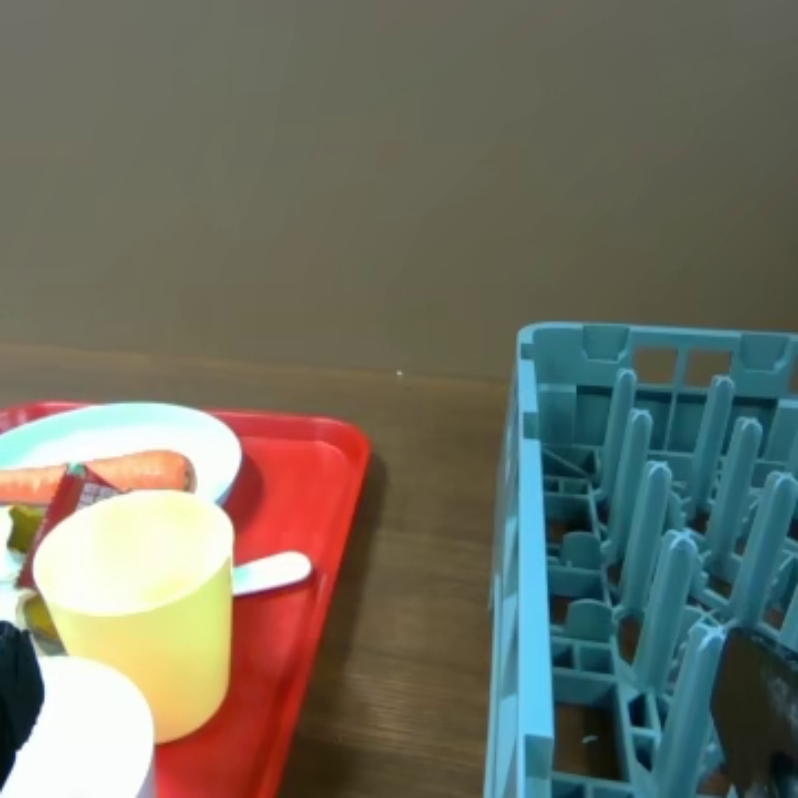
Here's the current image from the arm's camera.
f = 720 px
the yellow cup side relative to gripper (left/right) = left
fingertips to the yellow cup along approach axis (centimetres) = 18.3
